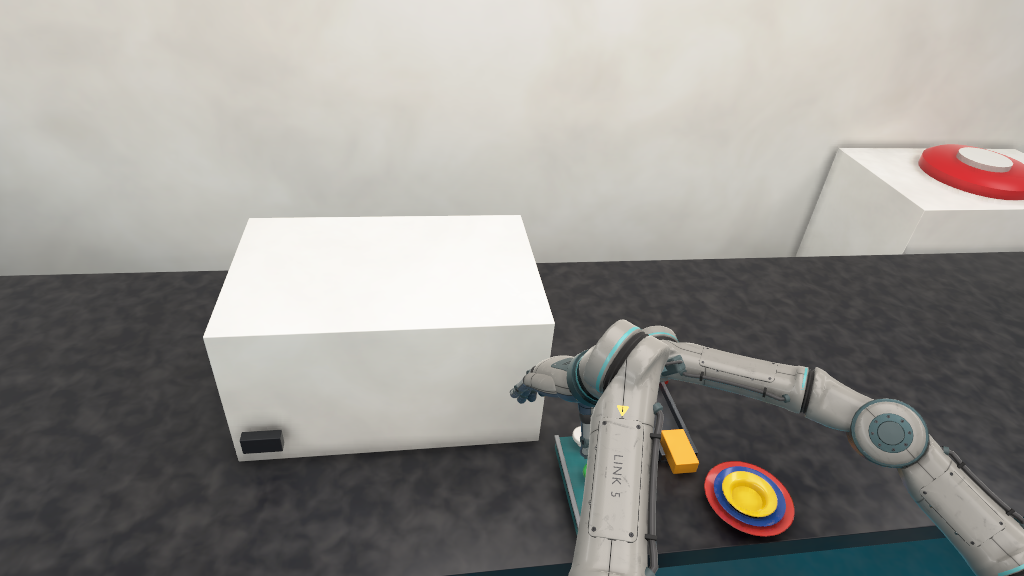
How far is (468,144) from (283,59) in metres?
0.651

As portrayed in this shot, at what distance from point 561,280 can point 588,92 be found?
75.6cm

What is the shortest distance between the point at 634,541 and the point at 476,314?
0.646 metres

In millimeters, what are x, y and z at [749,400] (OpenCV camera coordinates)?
(556, 263, 1458)

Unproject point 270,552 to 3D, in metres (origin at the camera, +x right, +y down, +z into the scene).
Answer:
(-0.417, 0.456, 1.075)

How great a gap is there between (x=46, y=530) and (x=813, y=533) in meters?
1.381

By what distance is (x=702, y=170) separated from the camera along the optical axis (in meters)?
2.410

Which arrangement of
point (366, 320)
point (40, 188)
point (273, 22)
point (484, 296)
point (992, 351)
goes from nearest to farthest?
point (366, 320) → point (484, 296) → point (992, 351) → point (273, 22) → point (40, 188)

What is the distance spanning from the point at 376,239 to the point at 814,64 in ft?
5.831

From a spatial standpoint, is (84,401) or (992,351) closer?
(84,401)

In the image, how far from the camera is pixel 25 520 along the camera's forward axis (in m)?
1.092

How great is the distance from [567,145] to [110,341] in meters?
1.539

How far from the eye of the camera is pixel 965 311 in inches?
71.59

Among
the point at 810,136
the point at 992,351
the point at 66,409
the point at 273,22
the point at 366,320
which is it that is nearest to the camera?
the point at 366,320

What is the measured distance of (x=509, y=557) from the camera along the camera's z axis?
1.098 meters

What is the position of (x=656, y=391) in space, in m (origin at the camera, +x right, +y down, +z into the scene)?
(0.144, 0.103, 0.619)

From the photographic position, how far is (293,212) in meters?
2.265

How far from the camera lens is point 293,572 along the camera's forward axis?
1.049 meters

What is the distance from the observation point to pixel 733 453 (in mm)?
1325

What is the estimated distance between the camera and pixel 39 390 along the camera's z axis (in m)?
1.334

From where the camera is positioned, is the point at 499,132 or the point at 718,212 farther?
the point at 718,212

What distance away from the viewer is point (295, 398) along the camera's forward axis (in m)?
1.145

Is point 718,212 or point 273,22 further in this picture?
point 718,212
